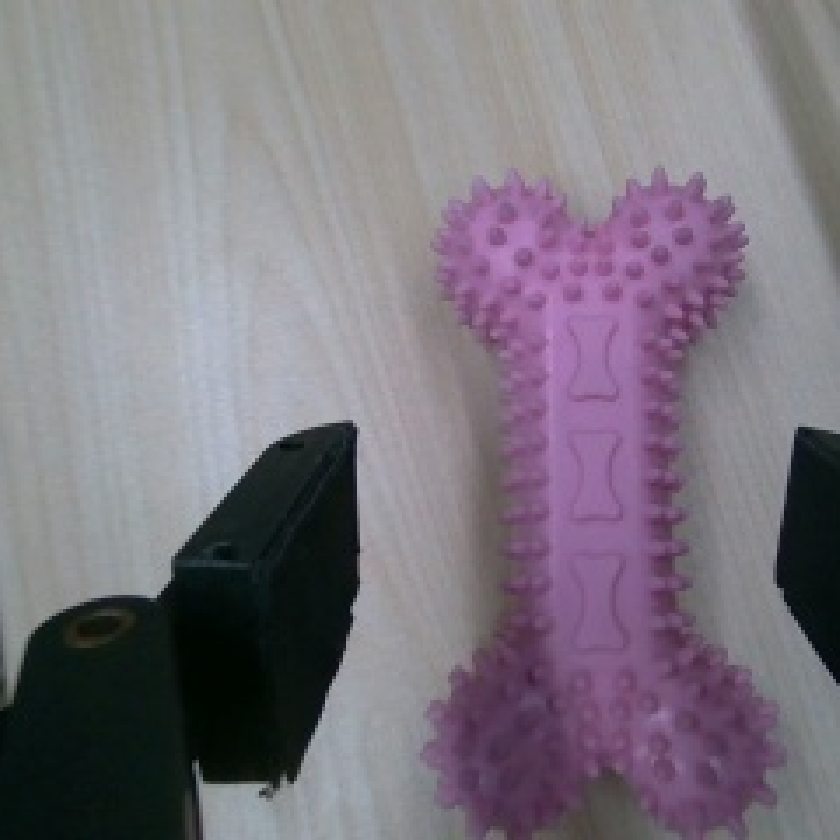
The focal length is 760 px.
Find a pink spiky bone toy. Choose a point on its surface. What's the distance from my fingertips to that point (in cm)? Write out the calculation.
Where the fingertips would meet: at (556, 464), depth ≈ 11.2 cm
Pink spiky bone toy: at (596, 691), depth ≈ 12.1 cm
Ahead = object depth - fingertip depth = 12.1 - 11.2 = 0.9 cm
Right of the fingertips ≈ 0.7 cm
Down from the fingertips ≈ 3.7 cm
Total distance = √(ahead² + right² + down²) = √(0.9² + 0.7² + 3.7²) = 3.9 cm
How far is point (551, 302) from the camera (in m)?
0.137
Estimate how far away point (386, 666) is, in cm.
15.0
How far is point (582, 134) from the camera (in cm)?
17.3
